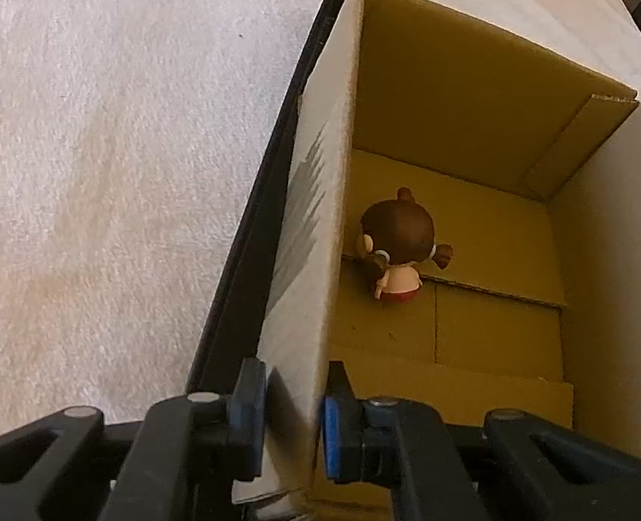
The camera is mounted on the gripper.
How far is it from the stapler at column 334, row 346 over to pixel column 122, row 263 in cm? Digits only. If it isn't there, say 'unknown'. unknown
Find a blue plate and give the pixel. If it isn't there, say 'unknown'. unknown
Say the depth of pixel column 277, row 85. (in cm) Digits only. 30.8
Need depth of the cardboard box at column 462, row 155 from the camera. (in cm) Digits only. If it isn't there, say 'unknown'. 27.9
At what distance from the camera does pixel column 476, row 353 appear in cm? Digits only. 24.7
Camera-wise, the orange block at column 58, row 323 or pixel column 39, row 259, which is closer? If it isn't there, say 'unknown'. unknown
